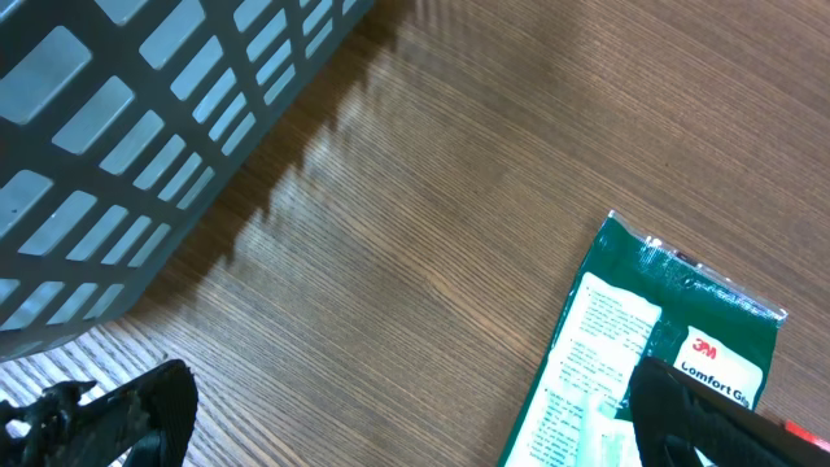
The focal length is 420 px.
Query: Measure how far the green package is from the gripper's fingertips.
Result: 8.9 inches
